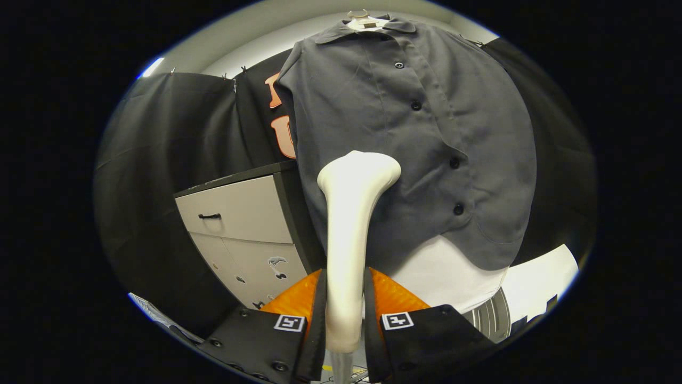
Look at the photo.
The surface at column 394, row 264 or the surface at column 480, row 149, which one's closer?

surface at column 480, row 149

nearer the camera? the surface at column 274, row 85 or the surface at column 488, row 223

surface at column 488, row 223

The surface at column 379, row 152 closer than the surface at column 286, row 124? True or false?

true

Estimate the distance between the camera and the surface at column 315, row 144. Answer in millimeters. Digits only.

254

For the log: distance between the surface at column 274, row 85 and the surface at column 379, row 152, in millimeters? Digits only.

238

